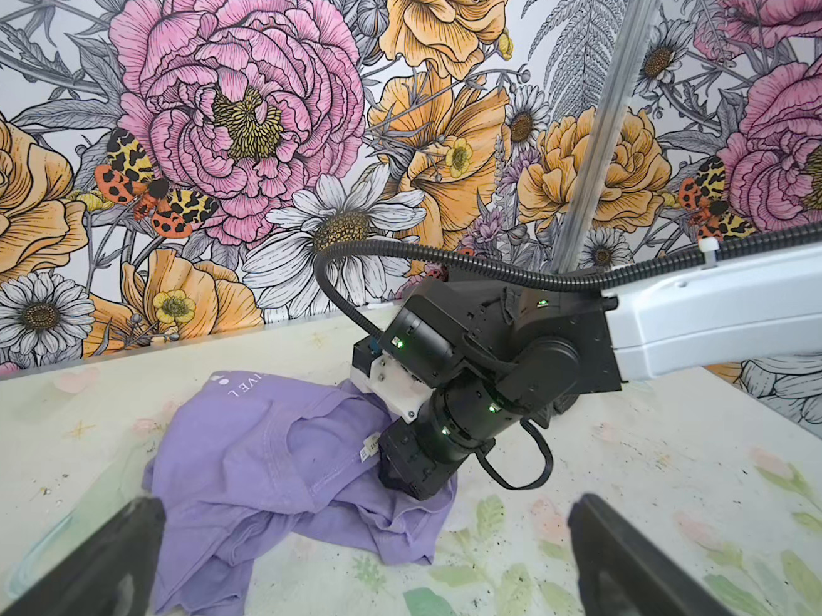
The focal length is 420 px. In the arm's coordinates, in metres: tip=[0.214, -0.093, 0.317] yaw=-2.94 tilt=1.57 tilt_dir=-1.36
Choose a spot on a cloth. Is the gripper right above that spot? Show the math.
Cloth: pixel (263, 466)
Going straight down, the gripper lands: below the image
Gap right in the image ~ -0.083 m
Gap up in the image ~ 0.239 m
Image right, in the arm's axes = (cos(yaw), sin(yaw)) = (cos(-2.94), sin(-2.94)) = (-0.980, -0.200)
Image up, in the arm's axes = (-sin(yaw), cos(yaw)) = (0.200, -0.980)
Move = gap right * image right + gap up * image up = -0.083 * (-0.980, -0.200) + 0.239 * (0.200, -0.980) = (0.129, -0.218) m
New position = tip + move = (0.214, -0.093) + (0.129, -0.218) = (0.343, -0.311) m
Length of the move = sqrt(0.129**2 + (-0.218)**2) = 0.253 m
Lined up (within 0.02 m)? 0.253 >= 0.02, so no
